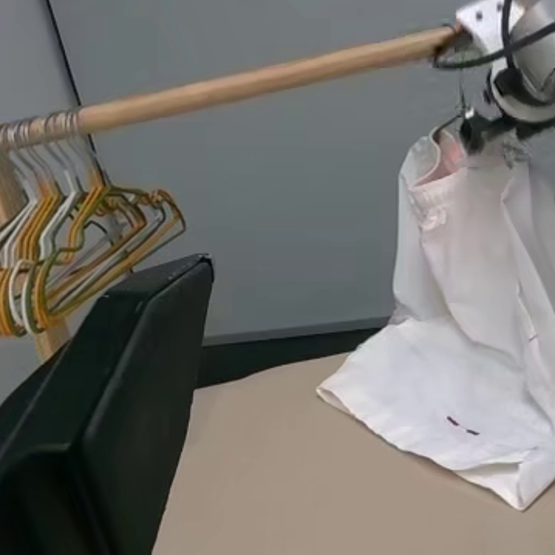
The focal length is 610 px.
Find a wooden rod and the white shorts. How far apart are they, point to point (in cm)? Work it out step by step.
Wooden rod: at (249, 79), depth: about 62.5 cm
White shorts: at (480, 319), depth: about 57.4 cm
Offset in the image plane: about 32.9 cm
Depth offset = 62.5 - 57.4 = 5.1 cm
Straight-line distance = sqrt(offset in the image plane^2 + depth offset^2) = sqrt(32.9^2 + 5.1^2) = 33.3 cm
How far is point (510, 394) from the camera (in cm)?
50.7
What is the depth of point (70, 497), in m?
0.063
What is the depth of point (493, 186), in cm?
53.6
